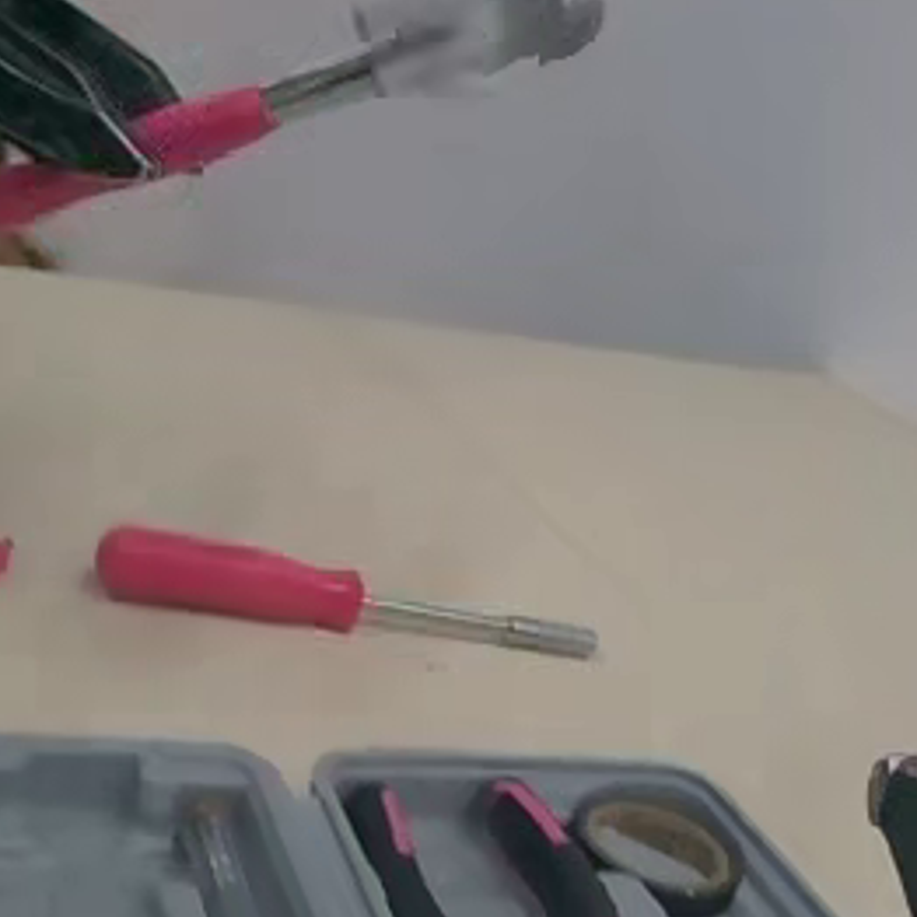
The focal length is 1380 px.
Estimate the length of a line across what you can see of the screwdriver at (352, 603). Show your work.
True size ≈ 17.2 cm
Endpoints: (100, 558), (596, 648)
Size in the image = √((596 - 100)² + (648 - 558)²) = 504 px
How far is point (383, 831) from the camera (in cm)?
32.4
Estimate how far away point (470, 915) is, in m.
0.310
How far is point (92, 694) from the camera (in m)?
0.378
